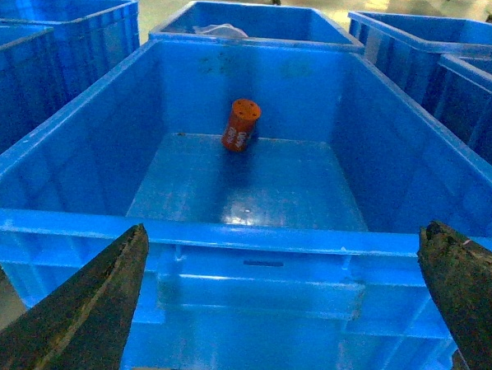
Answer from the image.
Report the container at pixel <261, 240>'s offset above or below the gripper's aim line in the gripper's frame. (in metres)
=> down by 0.032 m
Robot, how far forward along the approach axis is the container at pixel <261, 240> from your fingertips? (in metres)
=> 0.045 m
